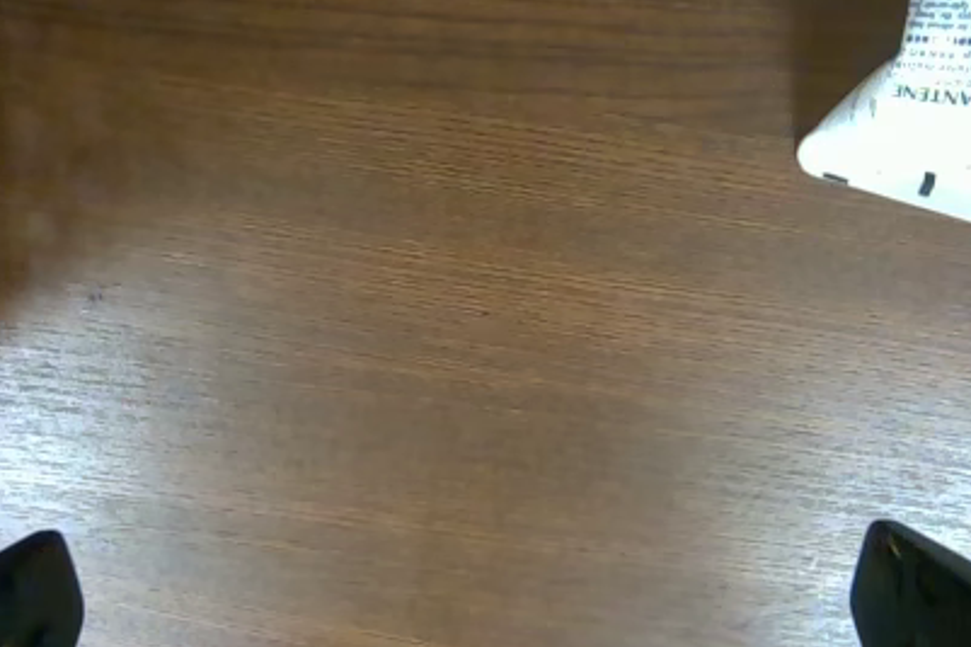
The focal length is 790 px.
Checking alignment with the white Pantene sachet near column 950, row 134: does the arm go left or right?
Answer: Right.
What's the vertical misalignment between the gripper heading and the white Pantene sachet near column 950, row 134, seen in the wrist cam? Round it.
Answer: Up by 0.02 meters.
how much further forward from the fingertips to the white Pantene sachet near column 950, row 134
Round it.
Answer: 0.13 meters.
